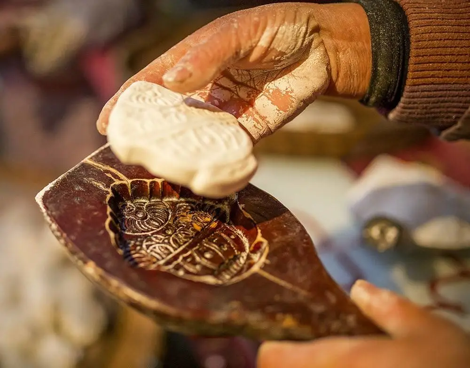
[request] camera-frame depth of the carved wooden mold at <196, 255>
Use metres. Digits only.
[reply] 0.350
